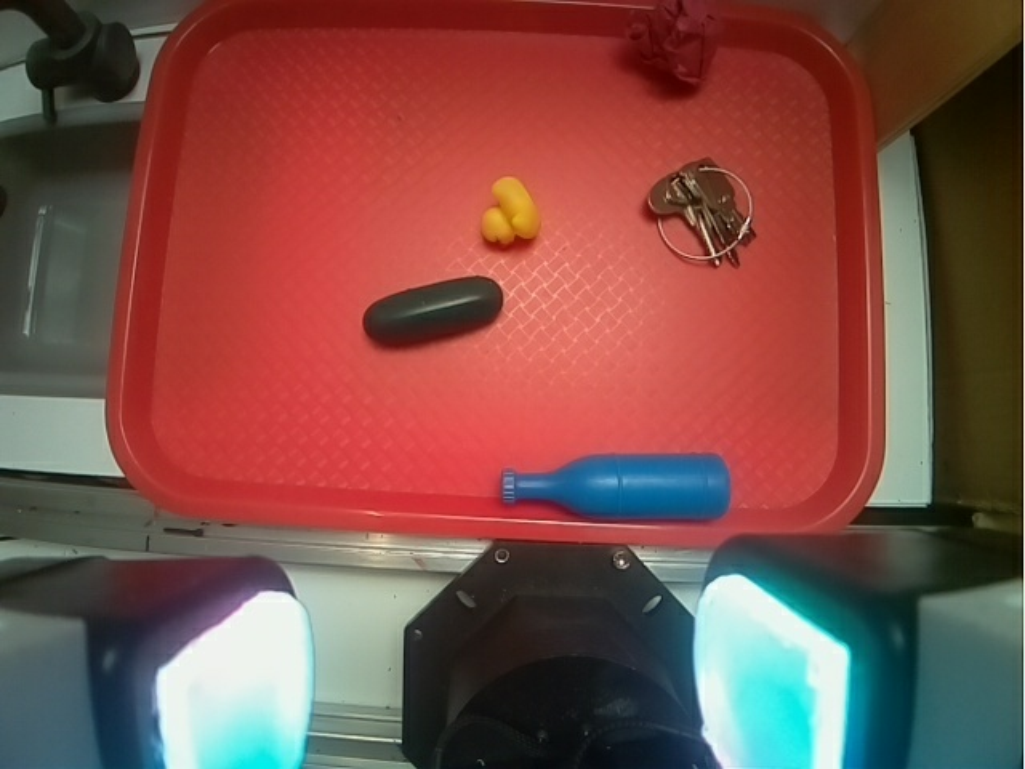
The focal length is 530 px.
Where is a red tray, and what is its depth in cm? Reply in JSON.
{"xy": [287, 193], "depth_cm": 32.0}
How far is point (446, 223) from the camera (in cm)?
31.8
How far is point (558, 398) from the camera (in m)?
0.310
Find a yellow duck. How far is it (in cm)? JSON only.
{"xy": [510, 212], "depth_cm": 30.4}
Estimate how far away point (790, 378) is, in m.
0.311
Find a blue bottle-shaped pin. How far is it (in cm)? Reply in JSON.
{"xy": [622, 484], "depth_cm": 27.3}
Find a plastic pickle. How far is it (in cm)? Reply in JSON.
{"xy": [431, 310], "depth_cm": 29.5}
